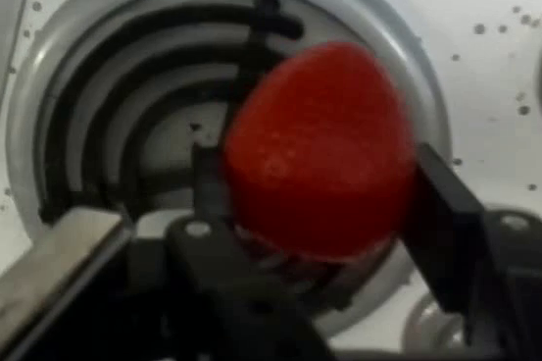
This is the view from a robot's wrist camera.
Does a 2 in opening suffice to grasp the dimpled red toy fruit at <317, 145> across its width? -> Yep
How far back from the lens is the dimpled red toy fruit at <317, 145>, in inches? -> 5.8
